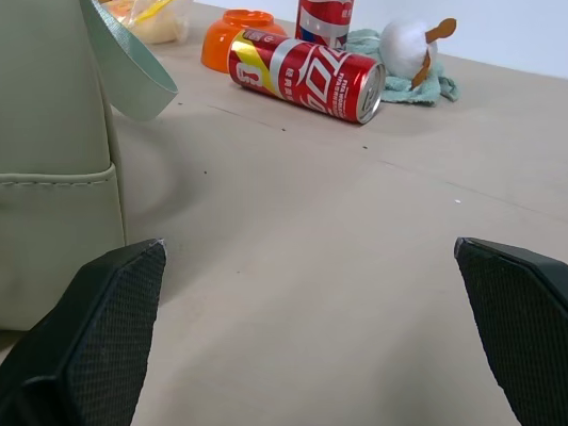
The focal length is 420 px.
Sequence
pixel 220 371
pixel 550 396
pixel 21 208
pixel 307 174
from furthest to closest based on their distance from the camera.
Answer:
pixel 307 174, pixel 220 371, pixel 21 208, pixel 550 396

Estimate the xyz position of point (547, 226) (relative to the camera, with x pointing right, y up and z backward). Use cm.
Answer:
(16.4, -0.8, -26.5)

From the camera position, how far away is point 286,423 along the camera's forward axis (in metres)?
0.145

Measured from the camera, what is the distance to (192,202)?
253 millimetres

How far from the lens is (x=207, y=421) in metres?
0.142

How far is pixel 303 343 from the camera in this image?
176 millimetres

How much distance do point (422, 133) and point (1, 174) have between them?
333 mm

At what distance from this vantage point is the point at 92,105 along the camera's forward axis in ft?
0.402

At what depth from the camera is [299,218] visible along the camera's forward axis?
0.824ft

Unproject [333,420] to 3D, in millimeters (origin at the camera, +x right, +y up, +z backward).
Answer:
(17, -72, -147)

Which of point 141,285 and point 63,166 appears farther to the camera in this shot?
point 63,166

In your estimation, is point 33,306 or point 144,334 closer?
point 144,334

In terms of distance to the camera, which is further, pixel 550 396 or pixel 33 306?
pixel 33 306

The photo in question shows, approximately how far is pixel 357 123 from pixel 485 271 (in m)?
0.303

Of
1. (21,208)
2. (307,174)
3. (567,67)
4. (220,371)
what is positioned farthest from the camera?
(567,67)

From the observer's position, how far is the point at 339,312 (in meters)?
0.192

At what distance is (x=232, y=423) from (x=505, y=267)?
0.346 ft

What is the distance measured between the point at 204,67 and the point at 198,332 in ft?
1.239

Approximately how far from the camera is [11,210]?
0.125m

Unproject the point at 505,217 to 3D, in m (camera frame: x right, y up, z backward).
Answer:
(0.141, -0.003, -0.270)

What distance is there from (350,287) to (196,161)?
0.486 feet

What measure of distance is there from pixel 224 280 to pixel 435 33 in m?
0.337

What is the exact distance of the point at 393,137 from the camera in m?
0.362
